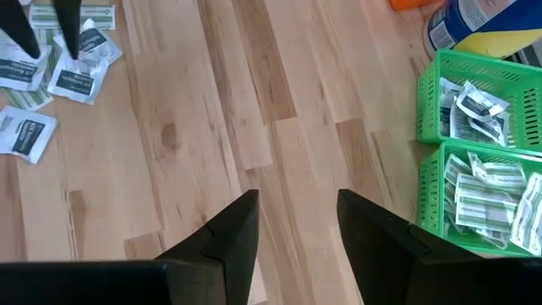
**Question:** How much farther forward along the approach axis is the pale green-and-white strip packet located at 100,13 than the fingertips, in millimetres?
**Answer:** Estimated 266 mm.

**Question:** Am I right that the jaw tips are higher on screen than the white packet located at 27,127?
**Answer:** No.

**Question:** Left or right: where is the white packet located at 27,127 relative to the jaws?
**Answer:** Pretty sure it's left.

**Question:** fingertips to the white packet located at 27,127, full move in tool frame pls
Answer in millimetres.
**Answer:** The fingertips will meet the white packet located at 27,127 after a gripper-frame move of 275 mm left, 21 mm down and 183 mm forward.

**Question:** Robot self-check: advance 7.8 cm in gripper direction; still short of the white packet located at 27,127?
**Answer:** yes

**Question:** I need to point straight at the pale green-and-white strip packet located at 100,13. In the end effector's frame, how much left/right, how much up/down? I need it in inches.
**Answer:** The gripper should go 8.7 in left and 3.8 in up.

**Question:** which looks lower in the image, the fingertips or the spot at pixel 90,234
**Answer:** In the image, the spot at pixel 90,234 appears lower than the fingertips.

